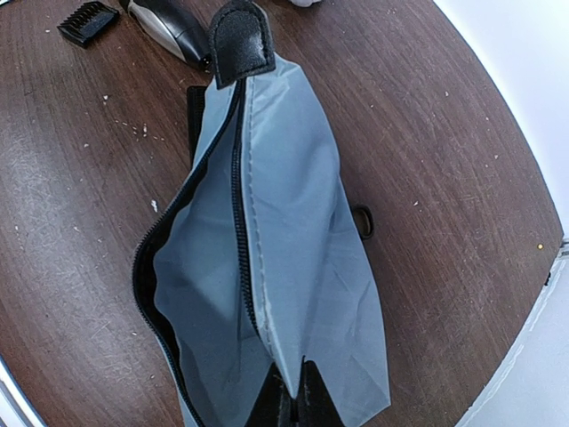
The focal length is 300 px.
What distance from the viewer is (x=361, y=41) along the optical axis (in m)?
0.303

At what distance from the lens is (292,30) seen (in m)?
0.275

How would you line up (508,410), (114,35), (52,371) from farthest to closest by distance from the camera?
(508,410) → (114,35) → (52,371)

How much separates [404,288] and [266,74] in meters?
0.227

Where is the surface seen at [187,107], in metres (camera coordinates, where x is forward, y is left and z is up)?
(0.226, 0.083, 0.085)

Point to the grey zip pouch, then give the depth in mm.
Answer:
[267,231], 81 mm

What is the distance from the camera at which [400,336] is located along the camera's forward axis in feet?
0.808

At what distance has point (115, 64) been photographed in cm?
21.3

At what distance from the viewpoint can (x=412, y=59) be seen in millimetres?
325

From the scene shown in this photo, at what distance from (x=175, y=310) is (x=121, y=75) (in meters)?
0.213

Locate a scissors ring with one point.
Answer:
(363, 221)

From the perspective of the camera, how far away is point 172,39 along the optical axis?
201 mm

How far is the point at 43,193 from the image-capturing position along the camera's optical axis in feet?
0.584

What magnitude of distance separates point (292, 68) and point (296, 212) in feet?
0.178

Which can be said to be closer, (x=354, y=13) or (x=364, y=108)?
(x=364, y=108)

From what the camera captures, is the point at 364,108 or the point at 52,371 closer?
the point at 52,371

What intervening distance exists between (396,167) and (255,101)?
0.709ft

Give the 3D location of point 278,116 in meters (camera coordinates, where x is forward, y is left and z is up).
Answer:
(0.095, 0.003, 0.031)

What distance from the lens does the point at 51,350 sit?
15.8 centimetres
